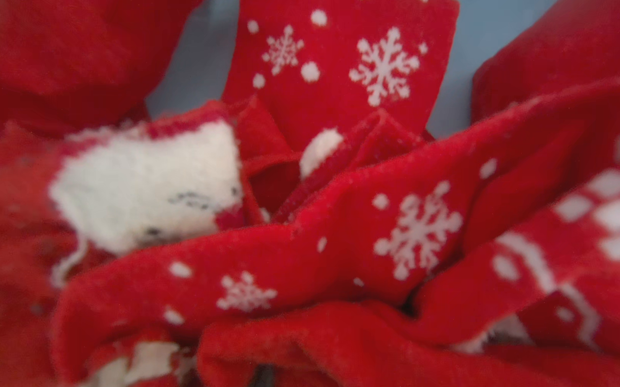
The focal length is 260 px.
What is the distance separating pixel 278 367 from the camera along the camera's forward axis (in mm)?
73

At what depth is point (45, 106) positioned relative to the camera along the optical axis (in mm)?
89

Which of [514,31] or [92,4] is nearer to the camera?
[92,4]

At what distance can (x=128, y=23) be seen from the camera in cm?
8.4

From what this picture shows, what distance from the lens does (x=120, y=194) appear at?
0.185ft

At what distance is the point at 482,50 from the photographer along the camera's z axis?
4.54 inches

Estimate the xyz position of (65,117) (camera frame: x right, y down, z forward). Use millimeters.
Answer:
(-78, -22, 93)

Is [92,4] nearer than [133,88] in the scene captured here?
Yes

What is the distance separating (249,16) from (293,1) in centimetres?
1.6

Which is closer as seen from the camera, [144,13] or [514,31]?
[144,13]

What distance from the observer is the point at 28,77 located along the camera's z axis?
0.08 m

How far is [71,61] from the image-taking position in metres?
0.08

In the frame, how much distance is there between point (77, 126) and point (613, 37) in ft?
0.52

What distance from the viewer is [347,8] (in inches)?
3.60

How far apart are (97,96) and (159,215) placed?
2.40 inches

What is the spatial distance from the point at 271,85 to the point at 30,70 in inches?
2.59

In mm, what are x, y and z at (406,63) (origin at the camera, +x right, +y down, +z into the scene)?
(35, -43, 92)

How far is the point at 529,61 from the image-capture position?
8.1 cm

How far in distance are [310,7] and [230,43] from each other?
4.1cm

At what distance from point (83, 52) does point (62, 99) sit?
0.055 feet

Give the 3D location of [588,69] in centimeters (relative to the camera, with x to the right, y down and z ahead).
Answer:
(7.5, -3.2, 6.5)
